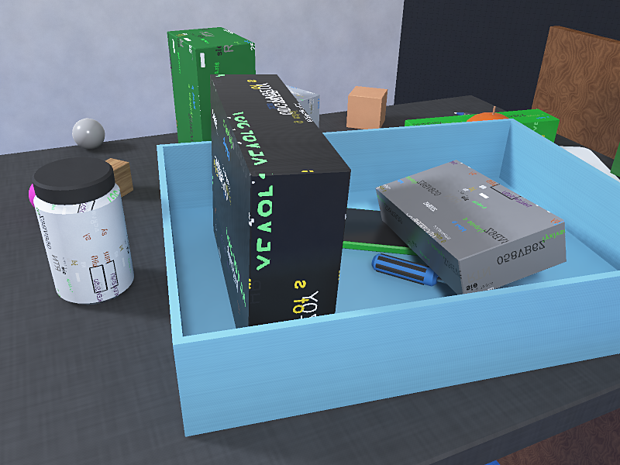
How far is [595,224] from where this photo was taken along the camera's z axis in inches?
21.09

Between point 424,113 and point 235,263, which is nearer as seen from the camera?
point 235,263

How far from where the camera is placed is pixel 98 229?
0.43 metres

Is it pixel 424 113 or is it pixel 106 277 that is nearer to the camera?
pixel 106 277

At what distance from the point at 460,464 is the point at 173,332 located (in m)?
0.20

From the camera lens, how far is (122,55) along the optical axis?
0.97m

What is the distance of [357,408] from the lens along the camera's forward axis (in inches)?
14.76

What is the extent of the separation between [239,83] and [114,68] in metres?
0.60

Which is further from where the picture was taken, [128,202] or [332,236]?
[128,202]

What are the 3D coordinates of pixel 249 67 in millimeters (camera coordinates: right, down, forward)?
(-64, -172, 590)

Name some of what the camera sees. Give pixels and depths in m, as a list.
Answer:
- box (274, 201): 0.321 m
- jar (83, 229): 0.422 m

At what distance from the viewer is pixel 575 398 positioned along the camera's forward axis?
15.20 inches

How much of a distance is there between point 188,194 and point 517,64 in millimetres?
3288

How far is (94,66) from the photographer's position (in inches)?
37.74

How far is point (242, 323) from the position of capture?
0.39 meters

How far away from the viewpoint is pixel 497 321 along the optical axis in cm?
37.1

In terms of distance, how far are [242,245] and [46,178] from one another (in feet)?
0.56

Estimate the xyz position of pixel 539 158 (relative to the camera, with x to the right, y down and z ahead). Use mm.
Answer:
(246, -79, 606)
